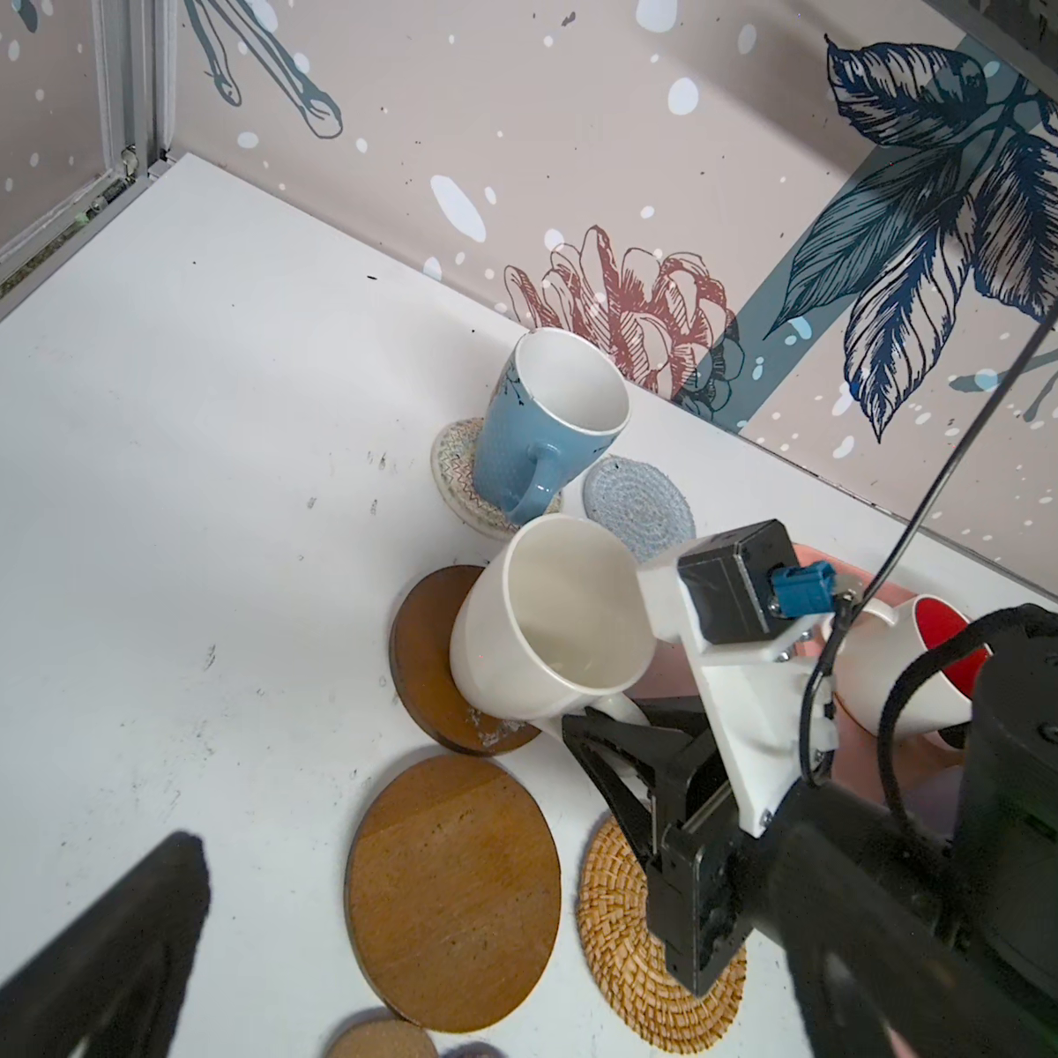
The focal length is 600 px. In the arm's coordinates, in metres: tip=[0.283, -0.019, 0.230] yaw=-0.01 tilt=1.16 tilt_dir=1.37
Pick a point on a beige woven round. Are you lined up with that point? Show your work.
Beige woven round: pixel (681, 1023)
Where the gripper would land if lowered vertically: (274, 950)
Gap right in the image ≈ 0.203 m
Gap up in the image ≈ -0.026 m
Image right, in the arm's axes = (cos(yaw), sin(yaw)) = (cos(-0.01), sin(-0.01)) = (1.000, -0.010)
Image up, in the arm's axes = (-sin(yaw), cos(yaw)) = (0.010, 1.000)
Move = gap right · image right + gap up · image up = 0.203 · (1.000, -0.010) + (-0.026) · (0.010, 1.000) = (0.203, -0.028) m
New position = tip + move = (0.283, -0.019) + (0.203, -0.028) = (0.486, -0.047) m
Distance to move = √(0.203² + (-0.028)²) = 0.205 m
Lined up (within 0.02 m)? 0.205 ≥ 0.02, so no
